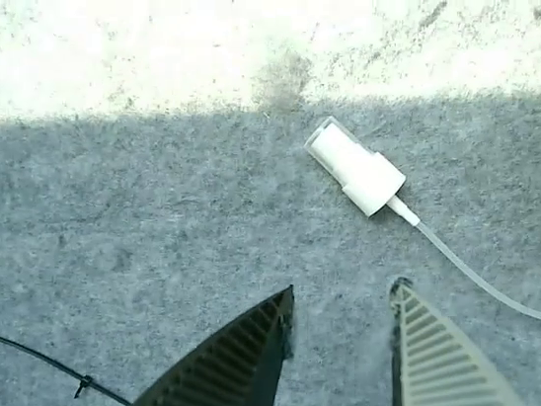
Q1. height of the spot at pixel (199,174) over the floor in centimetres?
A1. 0.0

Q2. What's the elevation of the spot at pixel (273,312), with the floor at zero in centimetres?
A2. 8.3

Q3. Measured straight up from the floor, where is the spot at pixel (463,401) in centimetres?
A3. 12.1

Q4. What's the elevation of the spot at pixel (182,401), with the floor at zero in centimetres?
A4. 12.4

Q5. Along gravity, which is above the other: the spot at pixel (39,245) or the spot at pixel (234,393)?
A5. spot at pixel (234,393)

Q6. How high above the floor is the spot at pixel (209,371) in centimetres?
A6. 11.3

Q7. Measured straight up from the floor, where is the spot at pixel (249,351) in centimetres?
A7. 10.3

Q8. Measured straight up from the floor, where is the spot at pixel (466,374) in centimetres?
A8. 11.2

